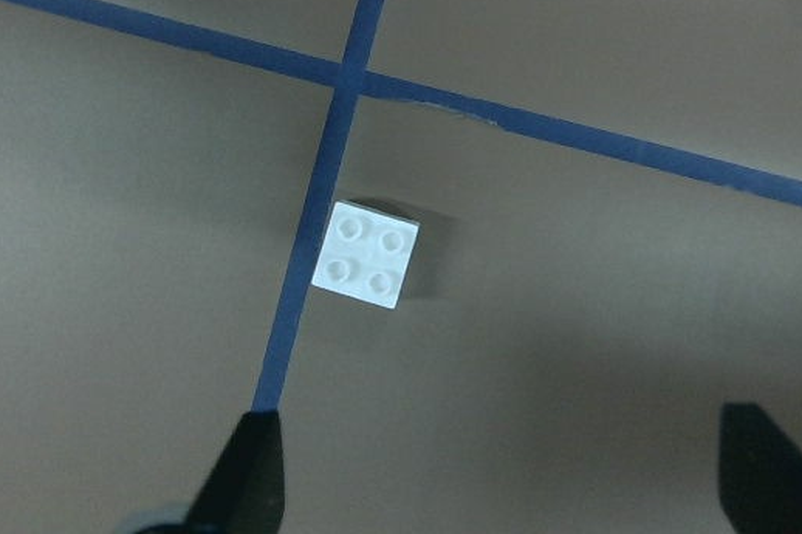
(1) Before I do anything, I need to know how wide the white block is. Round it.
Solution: 3 cm
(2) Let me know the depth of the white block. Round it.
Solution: 26 cm
